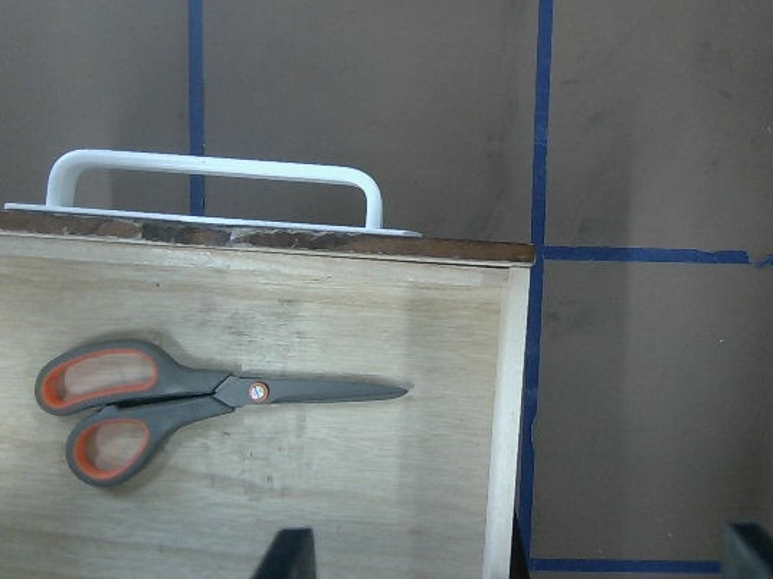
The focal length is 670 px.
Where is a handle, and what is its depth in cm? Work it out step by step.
Position in the image: (125, 369)
Endpoints: (124, 340), (133, 400)
Size in the image = sqrt((133 - 124)**2 + (400 - 340)**2) = 61 px
Actual size ~ 3.3 cm
Depth = focal length * actual size / size in the image = 670 * 3.3 / 61 = 36.2 cm
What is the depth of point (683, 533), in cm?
50.8
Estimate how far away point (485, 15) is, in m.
0.463
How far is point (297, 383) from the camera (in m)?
0.367
